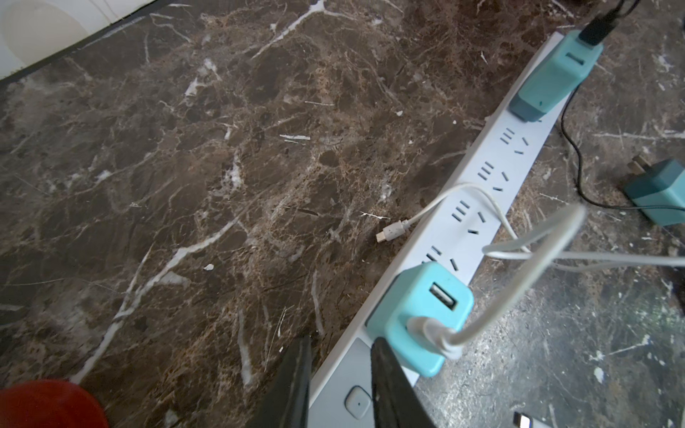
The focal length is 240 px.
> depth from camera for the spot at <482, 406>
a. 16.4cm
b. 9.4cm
a.
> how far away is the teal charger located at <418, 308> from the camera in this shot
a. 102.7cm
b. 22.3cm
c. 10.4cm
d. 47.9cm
c.
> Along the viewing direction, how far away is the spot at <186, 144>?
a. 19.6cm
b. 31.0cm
a.
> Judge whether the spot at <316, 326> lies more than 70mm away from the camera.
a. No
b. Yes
b.
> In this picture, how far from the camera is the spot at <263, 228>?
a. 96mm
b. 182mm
b.
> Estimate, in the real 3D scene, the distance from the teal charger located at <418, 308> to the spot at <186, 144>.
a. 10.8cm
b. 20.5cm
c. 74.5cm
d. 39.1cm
b.
